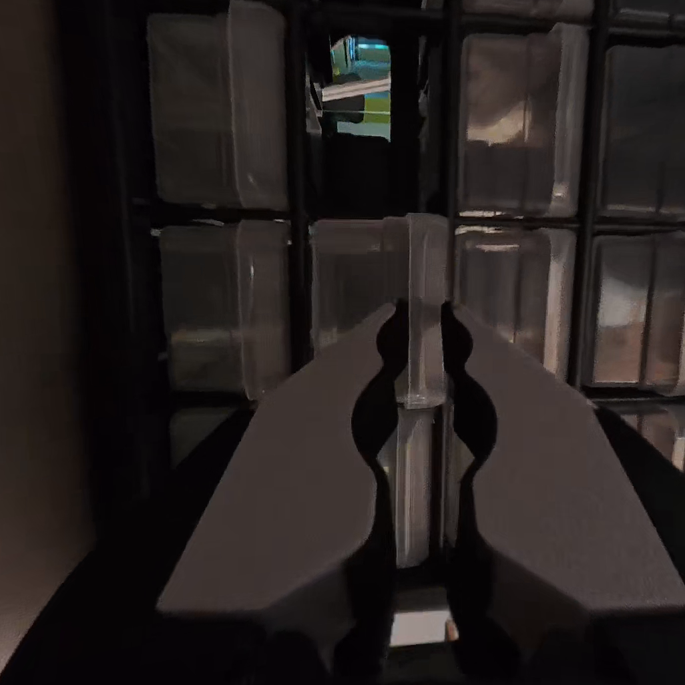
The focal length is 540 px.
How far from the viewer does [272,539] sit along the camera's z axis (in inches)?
2.93

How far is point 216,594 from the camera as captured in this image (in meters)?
0.069

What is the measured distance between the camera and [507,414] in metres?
0.090

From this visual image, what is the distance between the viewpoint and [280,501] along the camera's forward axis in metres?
0.080

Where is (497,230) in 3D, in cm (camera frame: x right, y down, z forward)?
(5.2, -3.6, 16.8)

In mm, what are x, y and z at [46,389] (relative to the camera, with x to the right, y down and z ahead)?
(-75, 13, 157)

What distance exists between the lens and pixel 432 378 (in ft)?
0.524

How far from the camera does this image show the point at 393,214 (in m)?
0.176

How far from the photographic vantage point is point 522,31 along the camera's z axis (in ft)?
0.521

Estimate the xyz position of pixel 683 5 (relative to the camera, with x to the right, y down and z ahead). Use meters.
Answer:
(0.105, -0.103, 0.150)

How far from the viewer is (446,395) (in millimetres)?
175

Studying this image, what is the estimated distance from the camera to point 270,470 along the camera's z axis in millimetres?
86
